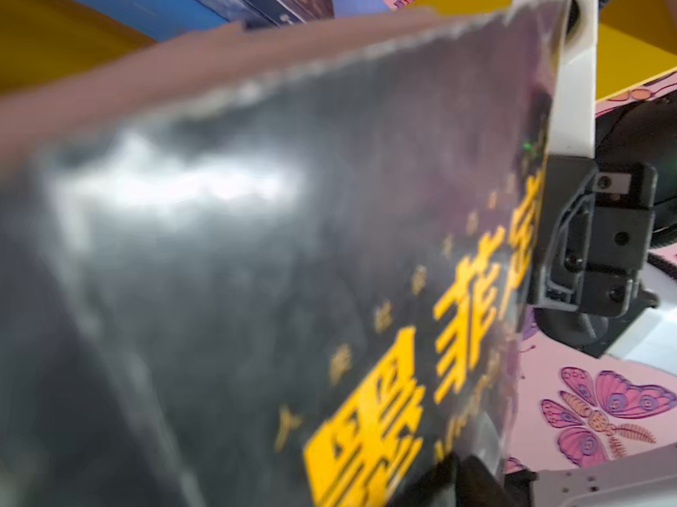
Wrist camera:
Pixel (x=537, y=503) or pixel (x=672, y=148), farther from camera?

pixel (x=537, y=503)

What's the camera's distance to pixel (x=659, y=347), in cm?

roughly 28.7 cm

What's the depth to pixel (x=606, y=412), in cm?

roughly 69.7 cm

